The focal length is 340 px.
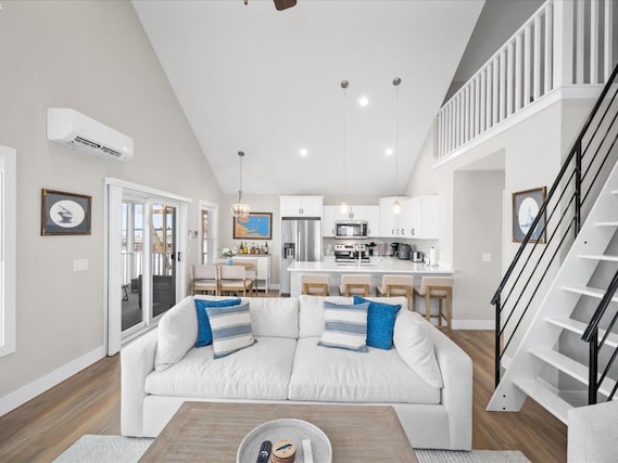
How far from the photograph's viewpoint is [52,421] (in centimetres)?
249

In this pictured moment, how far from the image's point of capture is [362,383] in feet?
7.34

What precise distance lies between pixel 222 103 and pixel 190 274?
2.99m

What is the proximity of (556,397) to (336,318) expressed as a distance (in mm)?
1588

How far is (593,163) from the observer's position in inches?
110

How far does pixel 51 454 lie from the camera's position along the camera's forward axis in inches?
83.8

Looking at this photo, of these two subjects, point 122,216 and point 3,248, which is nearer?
point 3,248

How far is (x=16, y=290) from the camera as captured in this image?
8.73 ft

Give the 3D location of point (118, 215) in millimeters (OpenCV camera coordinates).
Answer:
(-2166, -186, 3860)

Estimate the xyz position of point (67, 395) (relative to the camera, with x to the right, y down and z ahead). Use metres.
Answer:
(-2.05, 1.39, 2.88)

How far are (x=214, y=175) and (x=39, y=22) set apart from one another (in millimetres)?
4538

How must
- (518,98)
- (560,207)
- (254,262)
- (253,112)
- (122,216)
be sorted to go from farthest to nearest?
(254,262), (253,112), (122,216), (518,98), (560,207)

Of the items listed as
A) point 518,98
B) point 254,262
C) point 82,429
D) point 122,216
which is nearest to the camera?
point 82,429

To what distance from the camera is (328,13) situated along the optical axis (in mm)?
4267

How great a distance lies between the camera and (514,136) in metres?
3.55

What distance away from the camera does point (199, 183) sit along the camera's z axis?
6473 millimetres

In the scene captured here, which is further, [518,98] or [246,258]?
[246,258]

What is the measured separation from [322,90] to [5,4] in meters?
3.79

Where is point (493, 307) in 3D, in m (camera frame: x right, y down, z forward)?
(2.66, 1.10, 4.92)

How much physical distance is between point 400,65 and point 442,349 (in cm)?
421

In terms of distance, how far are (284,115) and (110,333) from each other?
413 centimetres

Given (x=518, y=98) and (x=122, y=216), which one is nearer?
(x=518, y=98)

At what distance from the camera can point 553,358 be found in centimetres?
241
